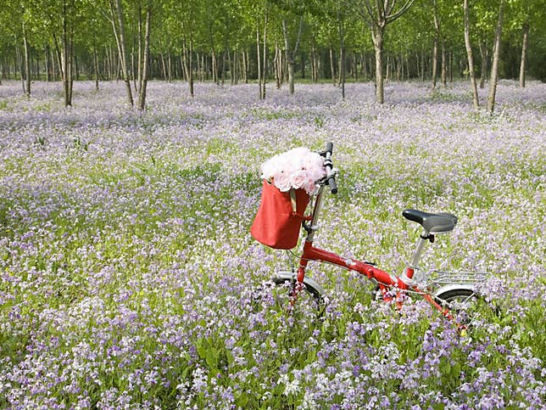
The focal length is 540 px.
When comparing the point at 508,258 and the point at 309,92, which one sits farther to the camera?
the point at 309,92

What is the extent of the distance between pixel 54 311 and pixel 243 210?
4.67 m

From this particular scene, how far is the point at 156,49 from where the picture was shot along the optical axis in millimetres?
67100

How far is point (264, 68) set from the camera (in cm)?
3525

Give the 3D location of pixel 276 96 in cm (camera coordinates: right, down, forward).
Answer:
(27, -714, 3565)

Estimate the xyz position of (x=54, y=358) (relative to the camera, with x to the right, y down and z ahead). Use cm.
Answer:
(-204, 144, 511)

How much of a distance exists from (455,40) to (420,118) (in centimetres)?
3270

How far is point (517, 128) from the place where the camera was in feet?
60.3

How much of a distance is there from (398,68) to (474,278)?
223 ft

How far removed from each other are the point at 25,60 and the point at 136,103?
1025cm

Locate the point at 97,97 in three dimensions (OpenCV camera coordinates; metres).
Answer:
(-11.79, -7.22, 36.94)

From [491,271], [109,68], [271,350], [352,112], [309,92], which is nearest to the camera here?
[271,350]

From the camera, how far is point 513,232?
850 centimetres

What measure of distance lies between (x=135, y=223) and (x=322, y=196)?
4941 mm

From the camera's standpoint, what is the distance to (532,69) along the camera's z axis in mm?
55431

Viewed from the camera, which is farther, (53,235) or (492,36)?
(492,36)

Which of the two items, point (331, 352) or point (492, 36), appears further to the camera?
point (492, 36)

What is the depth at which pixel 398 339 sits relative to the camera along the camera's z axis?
5.40m

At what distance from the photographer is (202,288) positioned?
6518 mm

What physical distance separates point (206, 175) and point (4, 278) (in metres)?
6.16

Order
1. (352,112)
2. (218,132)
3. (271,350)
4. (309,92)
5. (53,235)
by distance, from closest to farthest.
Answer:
(271,350)
(53,235)
(218,132)
(352,112)
(309,92)

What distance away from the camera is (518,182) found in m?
11.5

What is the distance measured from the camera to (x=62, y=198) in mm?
10969
